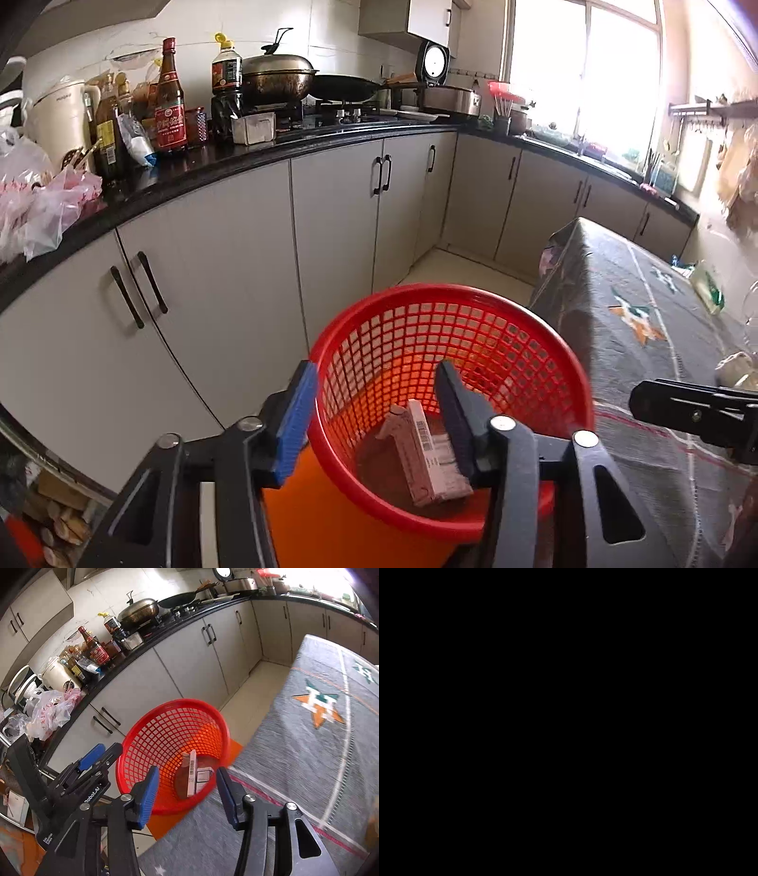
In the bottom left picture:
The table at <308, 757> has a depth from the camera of 13.0 cm.
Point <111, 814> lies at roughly 6.1 cm from the camera.
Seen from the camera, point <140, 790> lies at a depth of 8.9 cm.
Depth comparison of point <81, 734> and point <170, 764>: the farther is point <81, 734>.
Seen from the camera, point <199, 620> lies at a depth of 67.5 cm.
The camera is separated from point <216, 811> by 14.4 cm.
